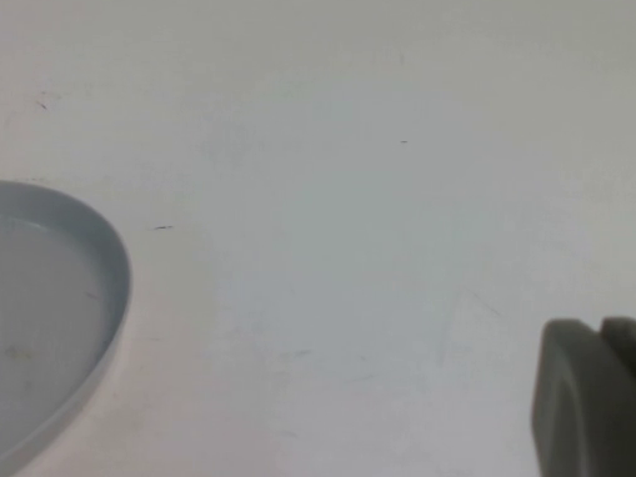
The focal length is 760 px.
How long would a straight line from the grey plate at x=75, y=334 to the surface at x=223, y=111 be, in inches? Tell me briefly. distance from the grey plate at x=75, y=334 to the surface at x=223, y=111 is roughly 7.5in
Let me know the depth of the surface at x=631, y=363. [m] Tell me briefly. Looking through the camera, the surface at x=631, y=363 is about 0.099m away.
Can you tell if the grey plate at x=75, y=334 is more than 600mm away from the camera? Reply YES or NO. NO
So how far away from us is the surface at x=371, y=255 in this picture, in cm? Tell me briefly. The estimated depth of the surface at x=371, y=255 from the camera is 35.9cm.
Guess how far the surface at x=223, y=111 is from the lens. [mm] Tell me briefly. Looking through the camera, the surface at x=223, y=111 is about 461mm away.
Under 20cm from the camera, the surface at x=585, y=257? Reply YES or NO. NO
